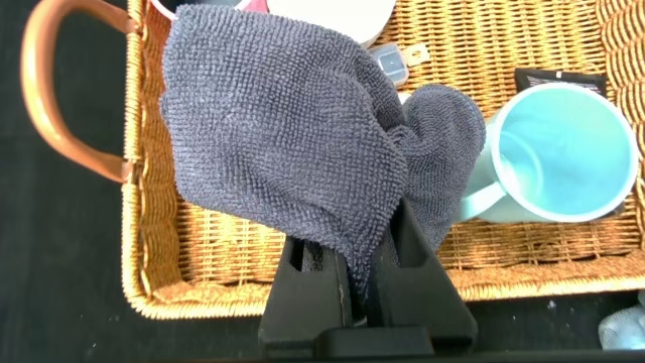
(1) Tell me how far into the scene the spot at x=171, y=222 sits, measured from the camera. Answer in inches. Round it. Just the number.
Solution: 10
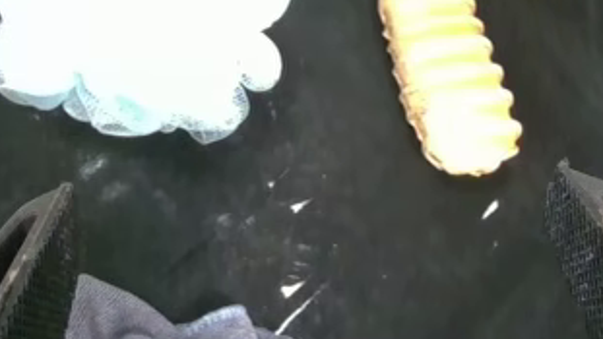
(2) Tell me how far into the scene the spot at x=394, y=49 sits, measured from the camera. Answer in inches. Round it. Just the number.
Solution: 16
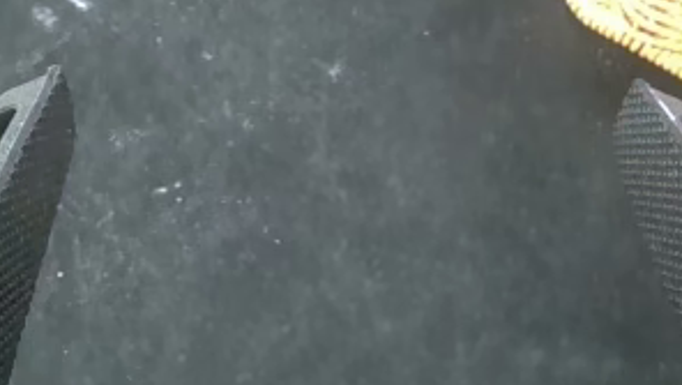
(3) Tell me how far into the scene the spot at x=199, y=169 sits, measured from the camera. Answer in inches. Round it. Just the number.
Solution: 10
